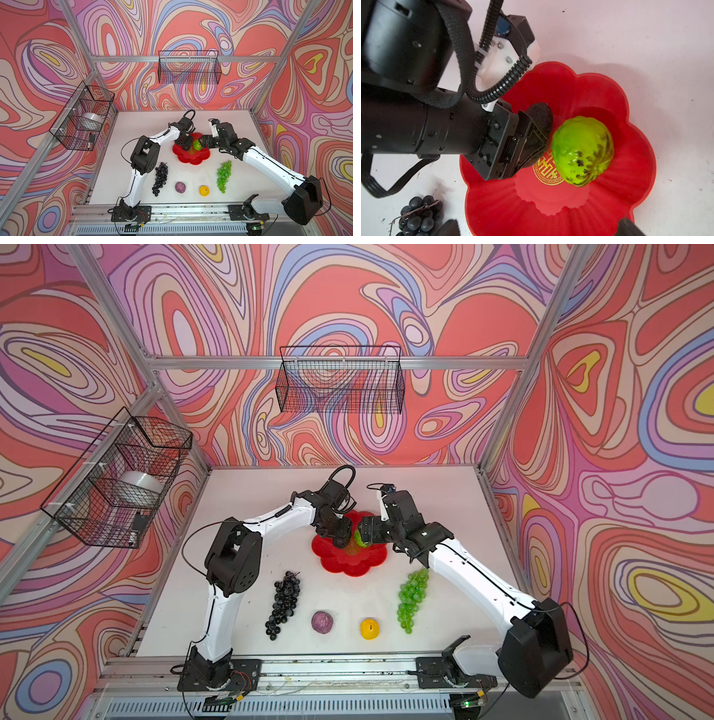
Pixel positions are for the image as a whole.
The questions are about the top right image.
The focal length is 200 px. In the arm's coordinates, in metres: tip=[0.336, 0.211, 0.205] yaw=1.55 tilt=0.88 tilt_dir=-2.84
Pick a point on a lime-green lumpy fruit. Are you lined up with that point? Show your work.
Lime-green lumpy fruit: pixel (582, 150)
Going straight down, the gripper lands at: (586, 207)
Gap right in the image ≈ 0.009 m, after correcting for the viewing angle (in raw pixels, the point is left of the landing spot)
Gap up in the image ≈ 0.057 m
Image right, in the arm's axes = (cos(yaw), sin(yaw)) = (cos(1.55), sin(1.55)) = (0.021, 1.000)
Image up, in the arm's axes = (-sin(yaw), cos(yaw)) = (-1.000, 0.021)
Move = gap right × image right + gap up × image up = 0.009 × (0.021, 1.000) + 0.057 × (-1.000, 0.021) = (-0.057, 0.010) m
Goal = tip + move = (0.336, 0.211) + (-0.057, 0.010) = (0.279, 0.221) m
Distance to move = √((-0.057)² + 0.010²) = 0.058 m
Lined up (within 0.02 m)? 0.058 ≥ 0.02, so no
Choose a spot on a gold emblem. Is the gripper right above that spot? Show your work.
Gold emblem: pixel (546, 174)
Going straight down, the gripper lands at: (586, 207)
Gap right in the image ≈ -0.057 m
Gap up in the image ≈ 0.042 m
Image right, in the arm's axes = (cos(yaw), sin(yaw)) = (cos(1.55), sin(1.55)) = (0.021, 1.000)
Image up, in the arm's axes = (-sin(yaw), cos(yaw)) = (-1.000, 0.021)
Move = gap right × image right + gap up × image up = -0.057 × (0.021, 1.000) + 0.042 × (-1.000, 0.021) = (-0.043, -0.056) m
Goal = tip + move = (0.336, 0.211) + (-0.043, -0.056) = (0.293, 0.155) m
Distance to move = √((-0.043)² + (-0.056)²) = 0.071 m
Lined up (within 0.02 m)? 0.071 ≥ 0.02, so no
